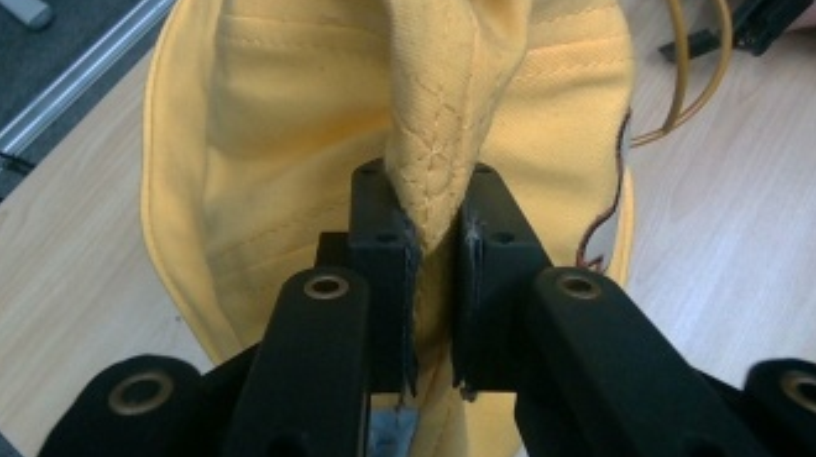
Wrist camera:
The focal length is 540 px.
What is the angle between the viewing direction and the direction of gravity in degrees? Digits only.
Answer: 16
